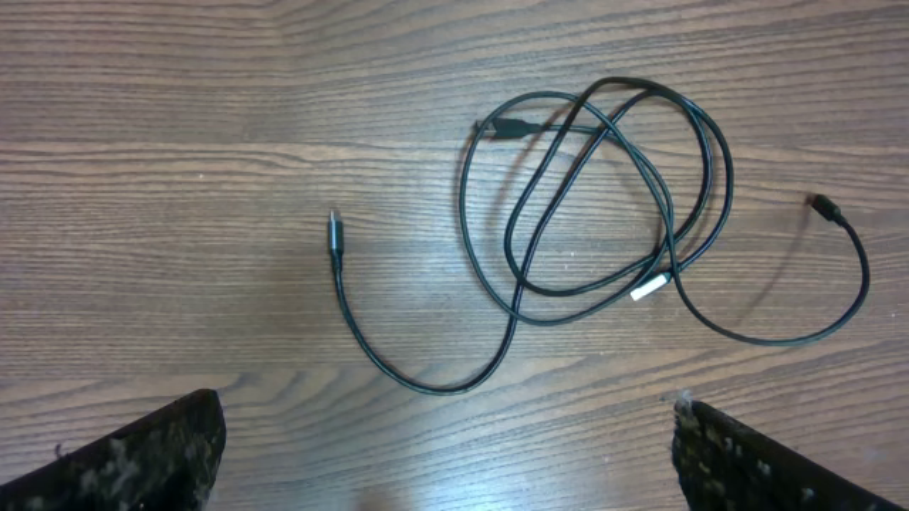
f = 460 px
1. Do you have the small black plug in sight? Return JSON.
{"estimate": true}
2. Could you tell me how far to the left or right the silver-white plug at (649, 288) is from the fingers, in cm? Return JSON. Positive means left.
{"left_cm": -15.0}
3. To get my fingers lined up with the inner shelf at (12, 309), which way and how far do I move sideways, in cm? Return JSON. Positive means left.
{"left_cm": null}
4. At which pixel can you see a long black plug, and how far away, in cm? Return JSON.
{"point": [337, 229], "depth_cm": 33.0}
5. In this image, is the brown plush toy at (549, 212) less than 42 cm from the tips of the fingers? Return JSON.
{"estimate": null}
